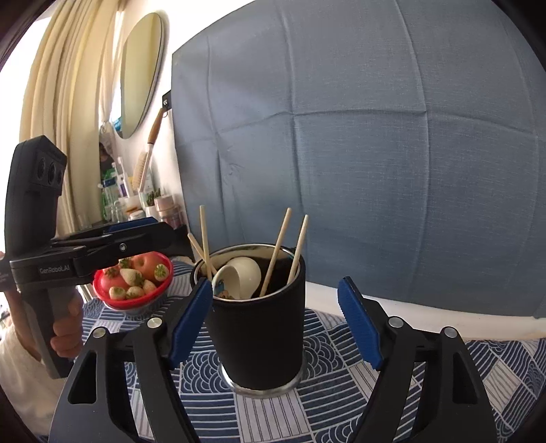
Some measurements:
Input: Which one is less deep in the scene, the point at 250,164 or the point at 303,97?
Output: The point at 303,97
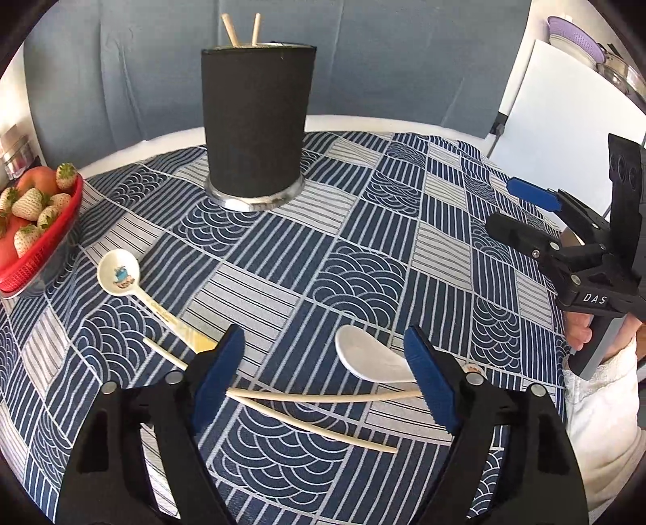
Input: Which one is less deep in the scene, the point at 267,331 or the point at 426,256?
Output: The point at 267,331
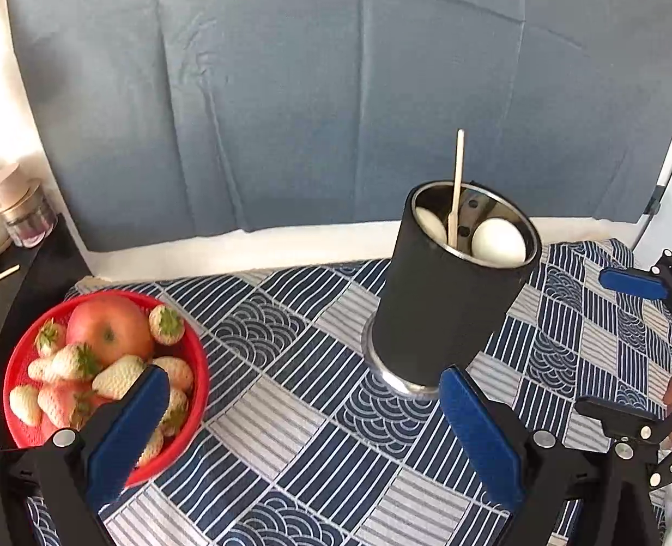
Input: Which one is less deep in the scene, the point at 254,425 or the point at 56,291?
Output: The point at 254,425
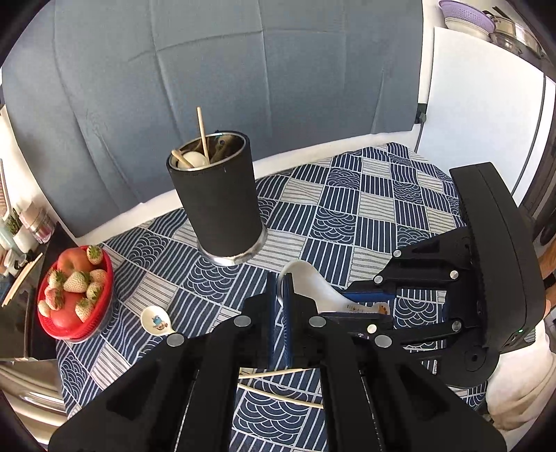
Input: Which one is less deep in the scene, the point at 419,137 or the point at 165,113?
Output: The point at 165,113
